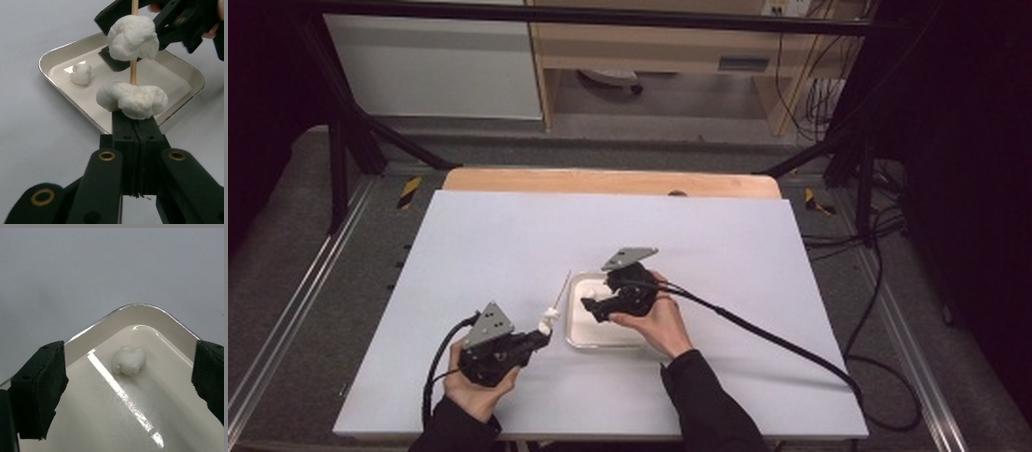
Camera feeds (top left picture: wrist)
Estimate depth: pixel (84, 131). Use centimetres.

about 19.0 cm

So which is further, pixel (147, 153) or pixel (50, 31)?

pixel (50, 31)

What's the range from the camera to pixel (24, 50)? Use centimetres.

about 26.1 cm

how about pixel (80, 167), is it farther than 39 cm from the camera
True or false?

false

